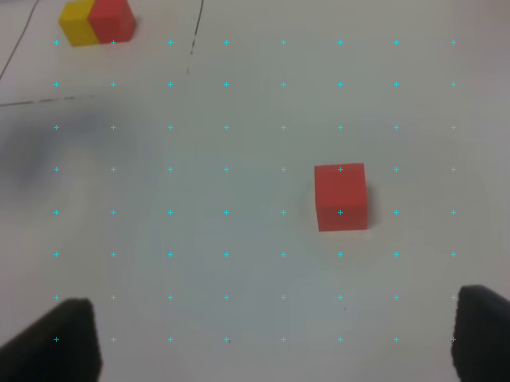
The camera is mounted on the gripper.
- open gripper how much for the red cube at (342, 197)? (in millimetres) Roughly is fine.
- roughly 36 millimetres
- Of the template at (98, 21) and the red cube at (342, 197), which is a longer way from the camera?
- the template
